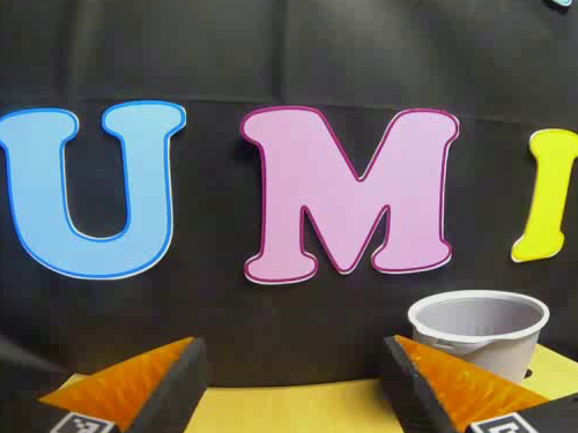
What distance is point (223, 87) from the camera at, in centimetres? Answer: 47.8 cm
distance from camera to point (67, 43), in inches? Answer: 17.1 in
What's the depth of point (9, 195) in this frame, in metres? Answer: 0.466 m
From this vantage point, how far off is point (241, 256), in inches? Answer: 21.2 in
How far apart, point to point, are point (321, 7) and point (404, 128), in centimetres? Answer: 24.7 cm
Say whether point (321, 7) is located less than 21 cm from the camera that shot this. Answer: no
